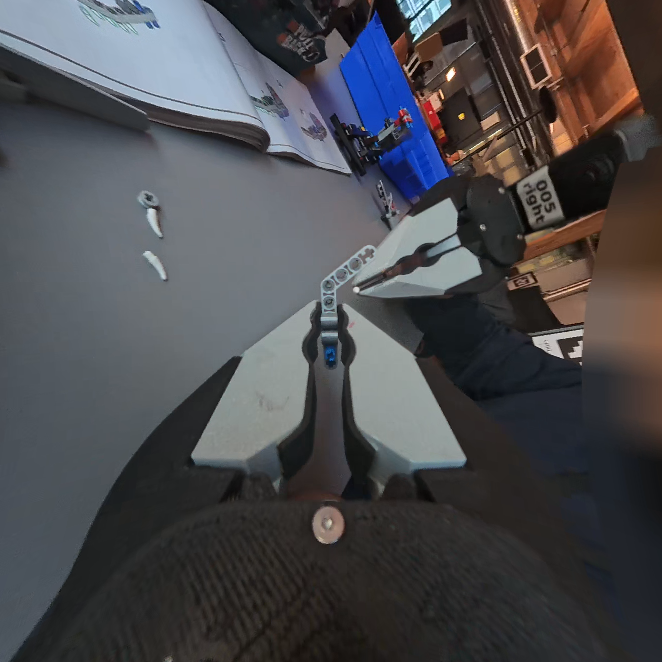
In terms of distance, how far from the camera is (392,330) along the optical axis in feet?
1.07

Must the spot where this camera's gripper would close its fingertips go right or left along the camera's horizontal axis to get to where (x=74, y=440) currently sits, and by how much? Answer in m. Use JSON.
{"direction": "left", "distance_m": 0.079}

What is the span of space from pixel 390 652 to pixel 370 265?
0.17 metres

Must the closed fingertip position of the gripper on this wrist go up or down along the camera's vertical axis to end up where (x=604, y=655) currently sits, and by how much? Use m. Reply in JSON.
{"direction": "down", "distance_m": 0.061}

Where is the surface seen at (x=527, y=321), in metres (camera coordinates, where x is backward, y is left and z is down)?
(-1.179, -0.832, -0.042)

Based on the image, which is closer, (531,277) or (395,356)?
(395,356)

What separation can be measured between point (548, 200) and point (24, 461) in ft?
0.99

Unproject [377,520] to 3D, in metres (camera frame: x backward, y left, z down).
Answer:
(-0.050, -0.008, 0.034)

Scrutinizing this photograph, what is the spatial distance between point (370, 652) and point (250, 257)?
175 millimetres

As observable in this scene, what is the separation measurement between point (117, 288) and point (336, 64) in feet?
2.39

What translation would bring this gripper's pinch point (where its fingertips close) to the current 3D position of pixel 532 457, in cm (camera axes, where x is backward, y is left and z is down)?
(-12.9, -20.4, 14.3)

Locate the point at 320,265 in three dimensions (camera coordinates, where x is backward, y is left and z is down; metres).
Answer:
(-0.242, 0.009, -0.057)

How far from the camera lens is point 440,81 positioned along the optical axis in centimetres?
498.1

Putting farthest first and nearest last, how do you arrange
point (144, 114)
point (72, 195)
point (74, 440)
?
point (144, 114), point (72, 195), point (74, 440)

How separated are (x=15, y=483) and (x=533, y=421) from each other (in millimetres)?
404

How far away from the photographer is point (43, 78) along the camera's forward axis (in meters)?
0.10

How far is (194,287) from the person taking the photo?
0.14 metres

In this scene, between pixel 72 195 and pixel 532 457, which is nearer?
pixel 72 195

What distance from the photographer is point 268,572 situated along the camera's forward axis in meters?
0.04

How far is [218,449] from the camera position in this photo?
2.62 inches

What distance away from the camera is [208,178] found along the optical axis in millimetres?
171

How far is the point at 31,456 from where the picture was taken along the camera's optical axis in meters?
0.08

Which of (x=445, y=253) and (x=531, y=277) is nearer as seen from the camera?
(x=445, y=253)

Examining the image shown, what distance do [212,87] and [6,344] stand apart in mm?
189

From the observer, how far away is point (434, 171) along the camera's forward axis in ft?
2.26

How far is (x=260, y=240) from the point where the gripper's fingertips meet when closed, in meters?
0.08

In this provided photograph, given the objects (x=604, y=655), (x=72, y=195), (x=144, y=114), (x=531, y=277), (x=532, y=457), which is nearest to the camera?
(x=604, y=655)
